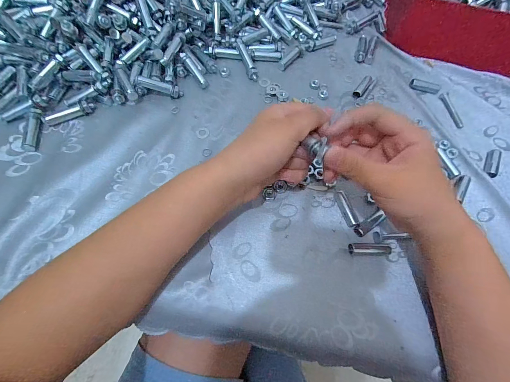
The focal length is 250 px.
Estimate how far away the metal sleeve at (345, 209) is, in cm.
26.2
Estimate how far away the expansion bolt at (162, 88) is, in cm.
30.9
